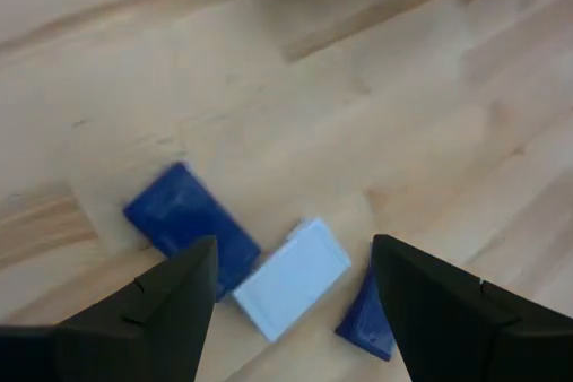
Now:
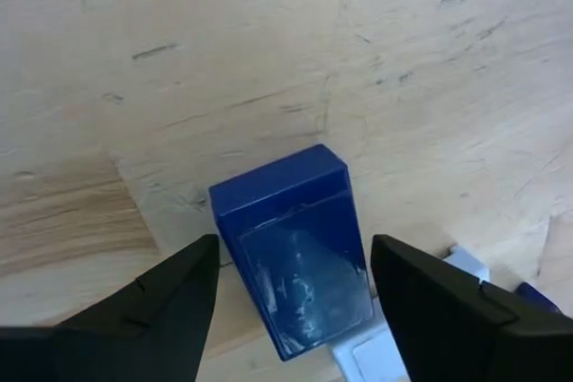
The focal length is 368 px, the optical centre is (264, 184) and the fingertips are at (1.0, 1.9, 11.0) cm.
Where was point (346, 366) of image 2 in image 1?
[243, 302]
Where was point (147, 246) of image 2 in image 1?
[90, 238]
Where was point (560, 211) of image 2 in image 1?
[367, 186]
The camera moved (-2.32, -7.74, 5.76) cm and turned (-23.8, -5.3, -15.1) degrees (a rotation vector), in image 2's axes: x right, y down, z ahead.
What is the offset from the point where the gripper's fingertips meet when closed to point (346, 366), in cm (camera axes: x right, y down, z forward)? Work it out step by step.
In image 1: (243, 302)
Lens distortion: small
With the camera's turn undone = (243, 302) rotated by (23.8, 5.3, 15.1) degrees = (268, 142)
Parallax in y = 142 - 366 = -224 px
Pixels from centre = 142 - 184 = -42 px
Depth = (focal length × move down - pixels from centre × move ahead) / parallax = (368 × (-7.74) - (-42) × 5.76) / (-224) = (-2848.32 - (-241.92)) / (-224) = -2606.4 / (-224) = 11.6 cm
Right of the camera = (x - centre x) × depth / focal length = (346 - 264) × 11.6 / 368 = 2.6 cm
Down from the camera = (y - centre y) × depth / focal length = (366 - 184) × 11.6 / 368 = 5.7 cm
Offset = (right, down, depth) - fingertips = (2.6, 5.7, 11.6) - (1.0, 1.9, 11.0) = (1.6, 3.8, 0.6) cm
Would closing now pinch that exact spot? no
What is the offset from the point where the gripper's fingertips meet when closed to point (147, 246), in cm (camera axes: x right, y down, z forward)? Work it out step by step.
In image 1: (90, 238)
Lens distortion: small
With the camera's turn undone = (90, 238) rotated by (23.8, 5.3, 15.1) degrees = (135, 40)
Parallax in y = 40 - 246 = -206 px
Pixels from centre = 40 - 184 = -144 px
Depth = (focal length × move down - pixels from centre × move ahead) / parallax = (368 × (-7.74) - (-144) × 5.76) / (-206) = (-2848.32 - (-829.44)) / (-206) = -2018.88 / (-206) = 9.8 cm
Right of the camera = (x - centre x) × depth / focal length = (147 - 264) × 9.8 / 368 = -3.1 cm
Down from the camera = (y - centre y) × depth / focal length = (246 - 184) × 9.8 / 368 = 1.7 cm
Offset = (right, down, depth) - fingertips = (-3.1, 1.7, 9.8) - (1.0, 1.9, 11.0) = (-4.1, -0.2, -1.2) cm
Would closing now pinch that exact spot? maybe
